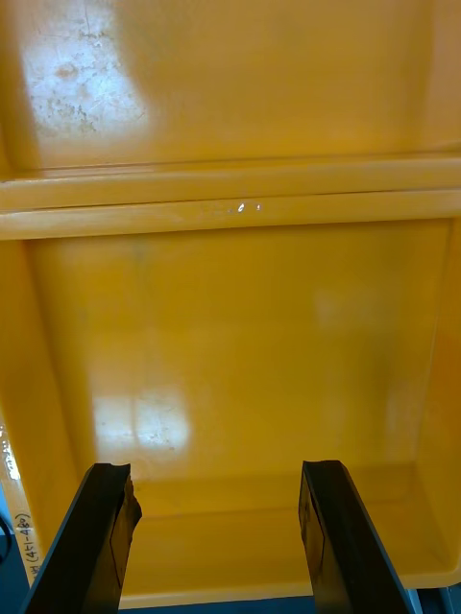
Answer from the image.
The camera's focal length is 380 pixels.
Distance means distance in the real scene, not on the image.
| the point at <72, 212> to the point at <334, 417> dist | 25.6 cm |
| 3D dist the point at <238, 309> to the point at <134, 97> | 15.7 cm |
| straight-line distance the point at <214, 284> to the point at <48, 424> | 16.7 cm |
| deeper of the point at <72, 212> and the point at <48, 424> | the point at <48, 424> |
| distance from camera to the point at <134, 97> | 23.5 cm |
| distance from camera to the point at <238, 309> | 28.2 cm |
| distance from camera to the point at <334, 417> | 31.6 cm |
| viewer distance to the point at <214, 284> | 27.5 cm |
